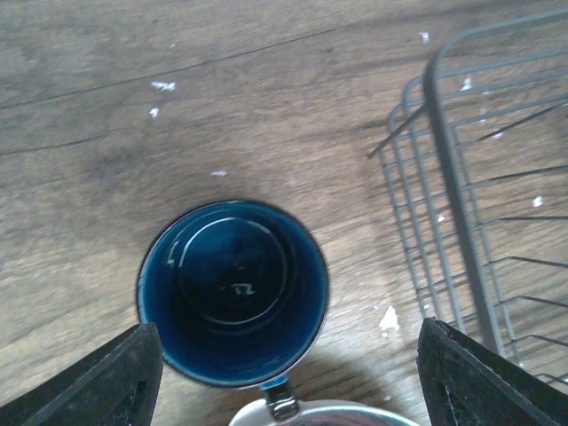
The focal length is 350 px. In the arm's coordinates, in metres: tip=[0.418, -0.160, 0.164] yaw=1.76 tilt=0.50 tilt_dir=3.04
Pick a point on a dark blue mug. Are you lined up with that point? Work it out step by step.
Dark blue mug: pixel (232, 293)
Spot straight below the gripper: (256, 275)
Error right in the picture ≈ -0.017 m
Error up in the picture ≈ -0.012 m
Picture right, in the arm's axes = (cos(yaw), sin(yaw)) = (cos(1.76), sin(1.76)) = (-0.188, 0.982)
Picture up, in the arm's axes = (-sin(yaw), cos(yaw)) = (-0.982, -0.188)
Move = error right * picture right + error up * picture up = -0.017 * (-0.188, 0.982) + (-0.012) * (-0.982, -0.188) = (0.015, -0.014) m
Target = tip + move = (0.418, -0.160) + (0.015, -0.014) = (0.433, -0.174) m
Distance to move = sqrt(0.015^2 + (-0.014)^2) = 0.021 m
Lined up (within 0.02 m)? 0.021 >= 0.02, so no
